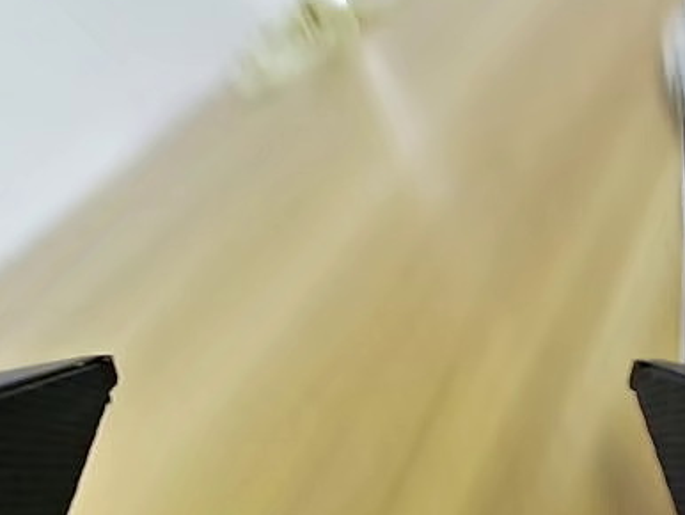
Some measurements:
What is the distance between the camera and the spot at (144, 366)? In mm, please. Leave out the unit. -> 292
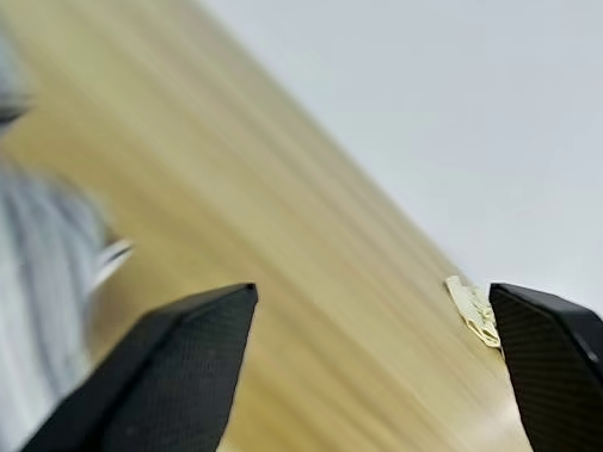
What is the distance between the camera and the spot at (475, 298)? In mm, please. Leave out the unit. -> 622
